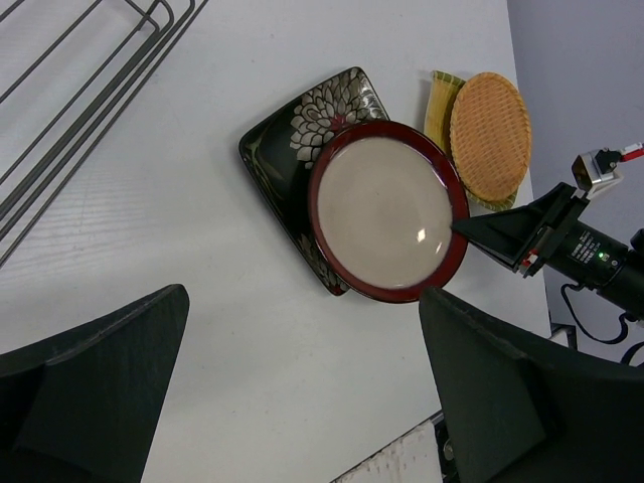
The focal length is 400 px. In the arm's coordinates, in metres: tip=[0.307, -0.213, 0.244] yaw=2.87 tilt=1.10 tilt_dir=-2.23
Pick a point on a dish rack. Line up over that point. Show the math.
Dish rack: at (61, 106)
Spot straight below the gripper: (154, 285)
Error right in the image ≈ -0.074 m
Error up in the image ≈ 0.136 m
Image right, in the arm's axes = (cos(yaw), sin(yaw)) = (cos(2.87), sin(2.87)) = (-0.963, 0.268)
Image up, in the arm's axes = (-sin(yaw), cos(yaw)) = (-0.268, -0.963)
Move = error right × image right + error up × image up = -0.074 × (-0.963, 0.268) + 0.136 × (-0.268, -0.963) = (0.035, -0.151) m
New position = tip + move = (0.307, -0.213) + (0.035, -0.151) = (0.342, -0.364) m
Length of the move = √(0.035² + (-0.151)²) = 0.155 m
Lined up before the move (within 0.02 m)? 0.155 ≥ 0.02, so no
